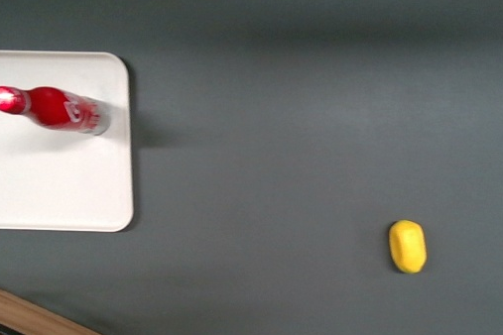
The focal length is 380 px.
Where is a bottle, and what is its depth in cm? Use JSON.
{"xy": [57, 109], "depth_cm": 45.1}
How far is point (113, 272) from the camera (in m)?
0.615
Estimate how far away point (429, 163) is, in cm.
58.5
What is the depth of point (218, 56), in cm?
56.3
